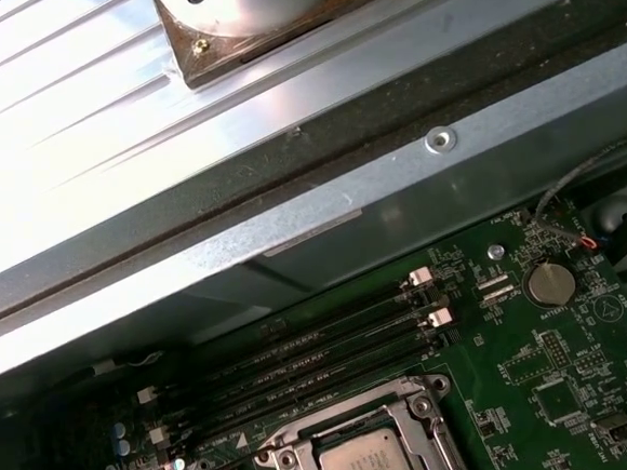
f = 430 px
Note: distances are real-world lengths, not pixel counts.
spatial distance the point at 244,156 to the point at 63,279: 4 centimetres.
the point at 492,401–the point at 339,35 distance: 20 centimetres.
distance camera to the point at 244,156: 8 centimetres.
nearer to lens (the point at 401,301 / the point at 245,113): The point at 401,301.
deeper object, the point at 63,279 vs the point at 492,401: The point at 492,401.
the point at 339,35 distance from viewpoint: 24 centimetres.
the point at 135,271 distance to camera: 8 centimetres.
